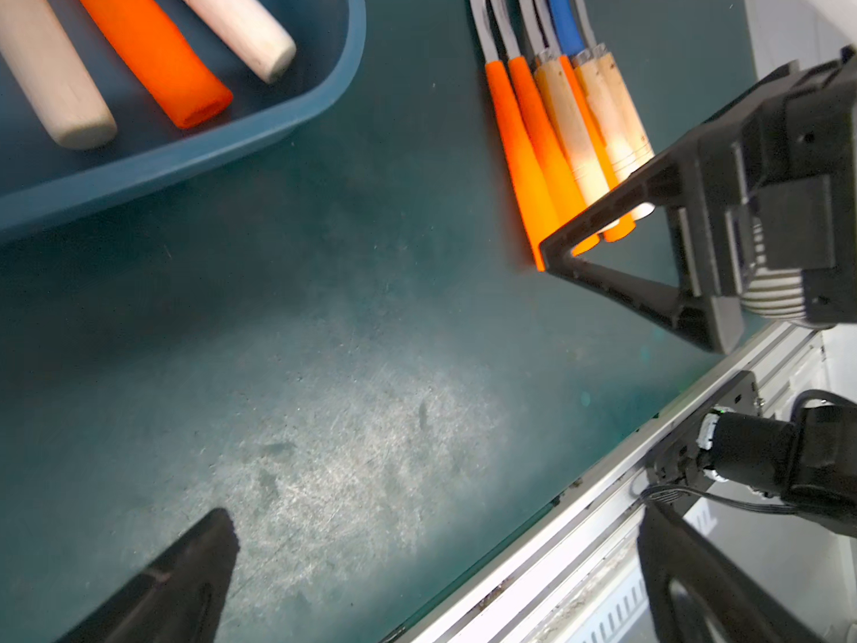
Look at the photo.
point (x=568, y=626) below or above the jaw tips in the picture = below
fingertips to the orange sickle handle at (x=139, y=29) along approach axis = 14 cm
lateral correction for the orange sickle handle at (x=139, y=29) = left 13 cm
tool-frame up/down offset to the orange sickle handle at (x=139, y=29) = up 12 cm
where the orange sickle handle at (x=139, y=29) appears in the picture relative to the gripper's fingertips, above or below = above
